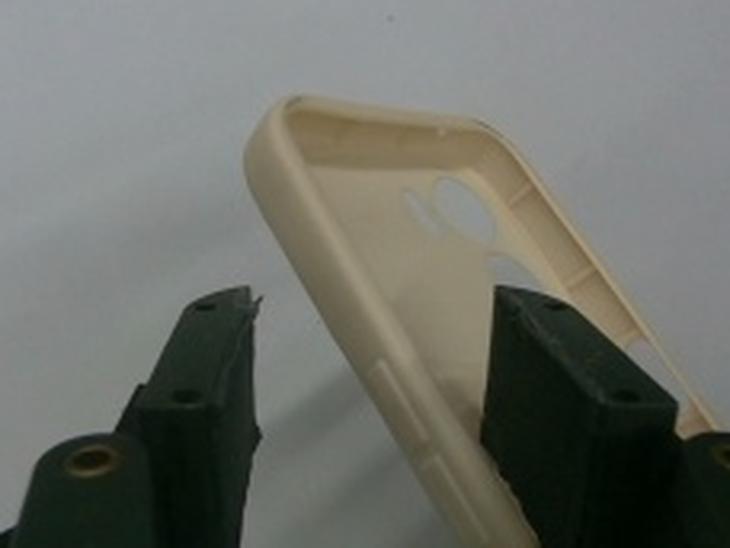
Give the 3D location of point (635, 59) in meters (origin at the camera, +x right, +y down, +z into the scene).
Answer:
(0.118, -0.094, 0.315)

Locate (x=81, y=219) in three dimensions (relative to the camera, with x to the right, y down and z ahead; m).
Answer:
(-0.091, -0.017, 0.217)

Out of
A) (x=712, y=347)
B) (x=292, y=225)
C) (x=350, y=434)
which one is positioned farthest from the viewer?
(x=712, y=347)

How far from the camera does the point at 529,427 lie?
3.43 inches

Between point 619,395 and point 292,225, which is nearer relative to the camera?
point 619,395

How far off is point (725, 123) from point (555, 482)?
27.9 centimetres

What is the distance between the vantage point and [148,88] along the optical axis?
0.248 m

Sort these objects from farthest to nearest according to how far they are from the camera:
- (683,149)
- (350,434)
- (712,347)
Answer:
(683,149) > (712,347) > (350,434)

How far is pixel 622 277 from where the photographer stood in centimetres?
25.8

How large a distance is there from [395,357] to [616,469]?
30 millimetres

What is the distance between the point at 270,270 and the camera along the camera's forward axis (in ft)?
0.738

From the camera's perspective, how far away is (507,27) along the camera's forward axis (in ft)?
1.003

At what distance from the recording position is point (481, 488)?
0.087 meters

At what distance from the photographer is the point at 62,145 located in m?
0.228

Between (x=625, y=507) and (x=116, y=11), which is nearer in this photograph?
(x=625, y=507)

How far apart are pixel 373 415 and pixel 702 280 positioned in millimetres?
142

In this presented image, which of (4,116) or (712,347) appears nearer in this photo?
(4,116)

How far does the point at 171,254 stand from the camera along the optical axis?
21.9cm

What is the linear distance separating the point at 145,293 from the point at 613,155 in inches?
7.48

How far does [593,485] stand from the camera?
0.242 ft

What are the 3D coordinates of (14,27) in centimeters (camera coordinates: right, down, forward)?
(-12.8, -9.0, 24.6)

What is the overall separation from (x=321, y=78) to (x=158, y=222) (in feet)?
0.294

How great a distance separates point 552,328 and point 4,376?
161mm
